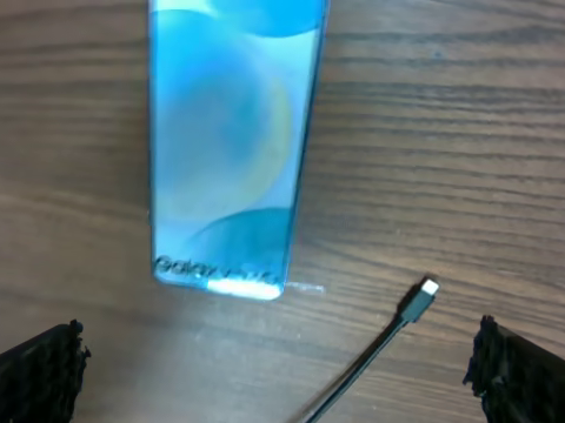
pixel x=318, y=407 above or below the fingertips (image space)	Below
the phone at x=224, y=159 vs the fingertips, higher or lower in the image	Higher
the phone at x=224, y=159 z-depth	18.8 cm
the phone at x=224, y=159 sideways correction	Left: 2.0 cm
